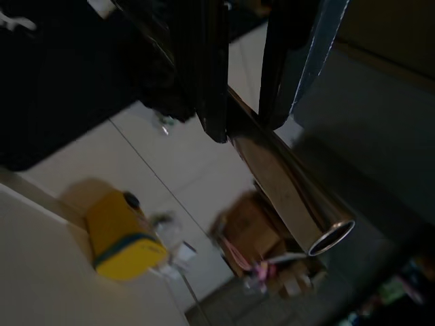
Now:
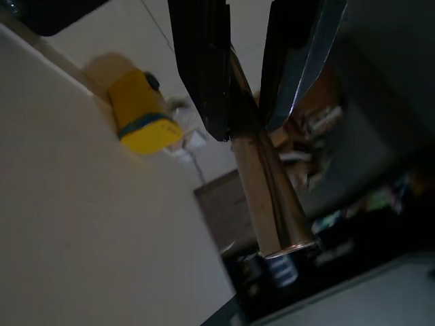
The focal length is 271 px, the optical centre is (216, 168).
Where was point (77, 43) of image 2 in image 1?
[53, 174]
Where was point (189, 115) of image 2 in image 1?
[173, 228]
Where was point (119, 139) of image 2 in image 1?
[94, 269]
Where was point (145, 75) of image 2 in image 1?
[124, 194]
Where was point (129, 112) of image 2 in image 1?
[106, 236]
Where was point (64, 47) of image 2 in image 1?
[39, 179]
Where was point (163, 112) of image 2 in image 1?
[144, 230]
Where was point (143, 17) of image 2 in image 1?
[120, 144]
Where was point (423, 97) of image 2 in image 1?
[400, 183]
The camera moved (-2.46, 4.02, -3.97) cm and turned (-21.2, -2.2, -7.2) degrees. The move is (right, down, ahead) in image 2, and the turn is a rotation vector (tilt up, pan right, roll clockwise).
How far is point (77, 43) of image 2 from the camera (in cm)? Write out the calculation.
Match in image 1: (53, 174)
Lens distortion: small
With the camera's turn undone = (53, 174) rotated by (21.2, 2.2, 7.2) degrees = (62, 49)
Disparity in x = 62 - 77 = -15 px
Pixels from centre = 62 - 216 = -154 px
Depth = (focal length · move right - pixels from centre · move ahead) / disparity = (271 · (-2.46) - (-154) · (-3.97)) / (-15) = (-666.66 - 611.38) / (-15) = -1278.04 / (-15) = 85.2 cm
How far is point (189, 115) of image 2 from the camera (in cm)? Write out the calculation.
Match in image 1: (173, 228)
Lens distortion: small
With the camera's turn undone = (173, 228) rotated by (21.2, 2.2, 7.2) degrees = (183, 122)
Disparity in y = 122 - 115 = 7 px, too small to triangulate
Depth ≈ 129.7 cm
